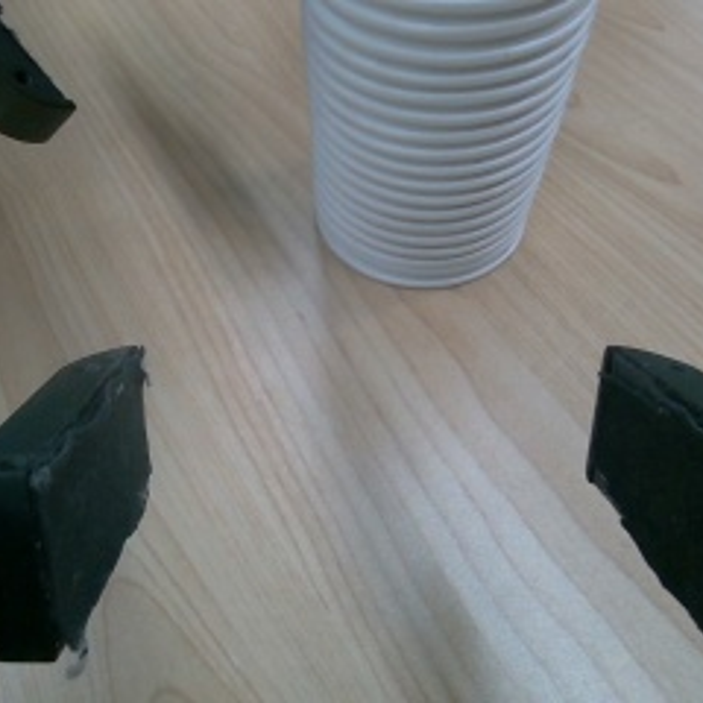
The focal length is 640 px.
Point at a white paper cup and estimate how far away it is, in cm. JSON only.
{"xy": [437, 74], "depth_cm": 13.9}
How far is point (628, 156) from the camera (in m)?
0.231
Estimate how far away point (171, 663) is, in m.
0.152
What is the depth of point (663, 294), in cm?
19.9
